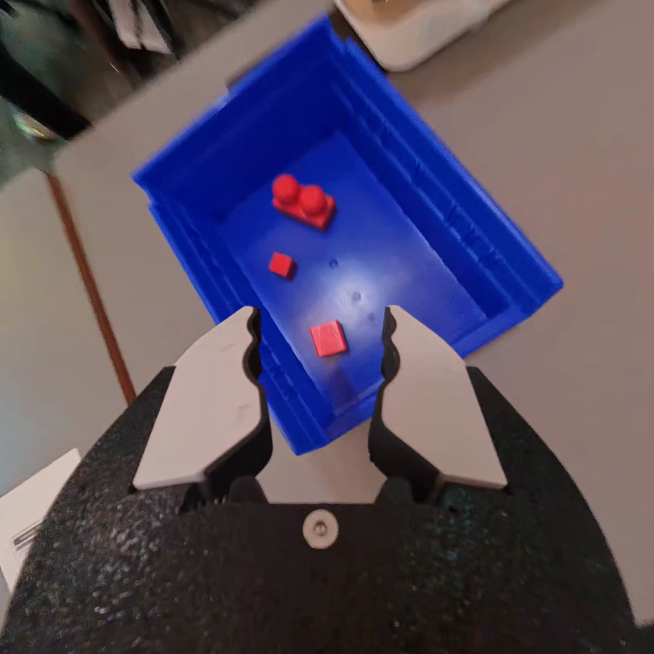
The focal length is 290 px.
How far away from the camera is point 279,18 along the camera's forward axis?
1.187 feet

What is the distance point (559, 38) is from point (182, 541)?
0.487m

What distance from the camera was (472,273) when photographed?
0.263 metres

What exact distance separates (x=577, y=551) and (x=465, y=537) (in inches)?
0.81

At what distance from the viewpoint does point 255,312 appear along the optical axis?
118 millimetres

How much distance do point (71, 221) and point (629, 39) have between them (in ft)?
2.179

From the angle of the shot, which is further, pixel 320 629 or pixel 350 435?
pixel 350 435

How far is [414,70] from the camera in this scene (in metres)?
0.324

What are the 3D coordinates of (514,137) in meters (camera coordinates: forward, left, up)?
(0.298, -0.189, 0.192)

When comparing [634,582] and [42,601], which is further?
[634,582]

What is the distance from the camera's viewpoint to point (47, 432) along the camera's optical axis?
364mm

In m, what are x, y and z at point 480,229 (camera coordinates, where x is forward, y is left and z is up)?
(0.219, -0.115, 0.073)

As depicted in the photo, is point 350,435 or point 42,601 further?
point 350,435

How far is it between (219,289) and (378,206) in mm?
189

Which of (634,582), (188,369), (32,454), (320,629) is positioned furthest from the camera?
(32,454)

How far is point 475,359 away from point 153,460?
28.9 centimetres

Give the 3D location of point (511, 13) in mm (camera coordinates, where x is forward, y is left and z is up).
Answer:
(311, -193, 328)

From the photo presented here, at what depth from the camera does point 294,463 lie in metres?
0.307

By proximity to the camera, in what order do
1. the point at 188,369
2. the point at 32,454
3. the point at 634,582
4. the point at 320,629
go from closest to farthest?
the point at 320,629 < the point at 188,369 < the point at 634,582 < the point at 32,454

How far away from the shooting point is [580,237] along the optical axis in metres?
0.278

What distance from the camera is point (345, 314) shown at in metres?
0.309

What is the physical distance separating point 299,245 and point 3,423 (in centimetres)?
46.6

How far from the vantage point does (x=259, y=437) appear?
0.069 meters
